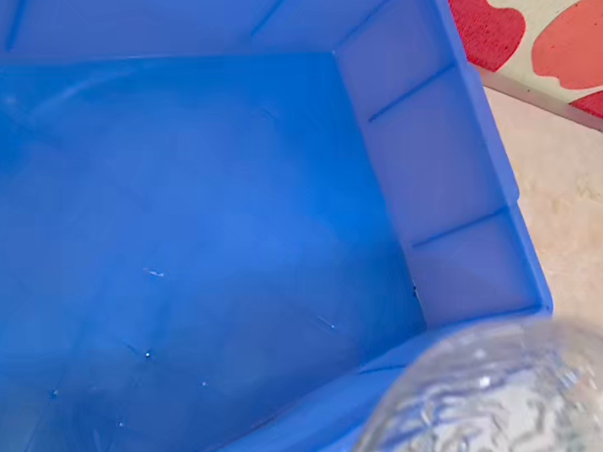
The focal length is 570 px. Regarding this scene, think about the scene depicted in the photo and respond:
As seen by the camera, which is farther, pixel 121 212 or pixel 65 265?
pixel 121 212

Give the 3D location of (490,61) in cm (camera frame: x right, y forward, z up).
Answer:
(20.2, 62.6, 16.2)

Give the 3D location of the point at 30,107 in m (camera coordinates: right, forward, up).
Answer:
(-0.138, 0.291, 0.055)

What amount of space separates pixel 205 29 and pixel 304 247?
13.8 cm

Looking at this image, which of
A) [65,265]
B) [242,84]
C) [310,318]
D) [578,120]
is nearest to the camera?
[65,265]

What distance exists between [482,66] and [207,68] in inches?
14.51

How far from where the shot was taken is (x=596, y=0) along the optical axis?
1.844 ft

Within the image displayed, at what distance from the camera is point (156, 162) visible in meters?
0.325

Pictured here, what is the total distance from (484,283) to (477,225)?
0.037 metres

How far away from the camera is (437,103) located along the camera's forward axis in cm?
38.6

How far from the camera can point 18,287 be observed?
26.1 centimetres

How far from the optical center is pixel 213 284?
0.324 m

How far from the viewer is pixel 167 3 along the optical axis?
0.305 meters

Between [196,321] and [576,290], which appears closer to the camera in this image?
[196,321]

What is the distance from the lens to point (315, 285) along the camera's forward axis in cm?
36.8

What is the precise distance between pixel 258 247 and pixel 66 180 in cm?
11.6

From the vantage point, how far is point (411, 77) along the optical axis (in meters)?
0.397

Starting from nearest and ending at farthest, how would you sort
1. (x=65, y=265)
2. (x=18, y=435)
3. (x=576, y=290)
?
(x=18, y=435) → (x=65, y=265) → (x=576, y=290)

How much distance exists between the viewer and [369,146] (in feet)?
1.422

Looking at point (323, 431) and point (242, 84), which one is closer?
point (323, 431)

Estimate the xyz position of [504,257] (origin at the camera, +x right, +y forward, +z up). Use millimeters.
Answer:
(131, 366, -20)

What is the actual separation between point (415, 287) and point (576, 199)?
0.308m

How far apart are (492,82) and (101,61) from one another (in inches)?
17.52
